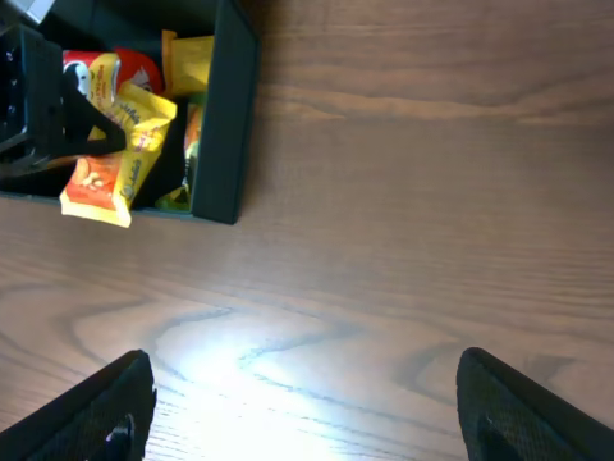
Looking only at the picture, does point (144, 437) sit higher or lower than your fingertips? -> Lower
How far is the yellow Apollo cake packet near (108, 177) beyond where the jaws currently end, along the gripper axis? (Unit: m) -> 0.227 metres
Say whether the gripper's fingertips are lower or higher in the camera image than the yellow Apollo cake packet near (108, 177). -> Lower
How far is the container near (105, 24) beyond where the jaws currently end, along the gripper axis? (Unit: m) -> 0.359 metres
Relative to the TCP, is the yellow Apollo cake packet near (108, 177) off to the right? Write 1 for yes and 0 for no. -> 0
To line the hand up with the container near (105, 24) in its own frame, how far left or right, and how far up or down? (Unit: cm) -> Left by 18.5 centimetres, up by 8.4 centimetres
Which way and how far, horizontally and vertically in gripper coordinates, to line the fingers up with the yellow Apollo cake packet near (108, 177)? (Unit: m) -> Left by 0.146 metres, down by 0.023 metres
